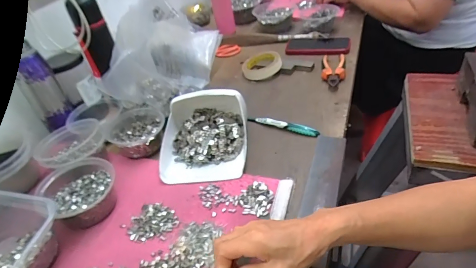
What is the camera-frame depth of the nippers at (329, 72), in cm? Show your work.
Edge pixels: (343, 53), (331, 87)
Physical size parallel to the image plane ≈ 8.4 cm
Size in the image = √((343 - 331)² + (87 - 53)²) = 36 px
Focal length ≈ 310 px
Distance from the camera = focal length · physical size / size in the image = 310 · 8.4 / 36 = 72.3 cm
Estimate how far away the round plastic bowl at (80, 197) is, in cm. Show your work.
Edge pixels: (34, 192), (116, 193)
Physical size parallel to the image plane ≈ 13.4 cm
Size in the image = √((116 - 34)² + (193 - 192)²) = 82 px
Distance from the camera = focal length · physical size / size in the image = 310 · 13.4 / 82 = 50.7 cm
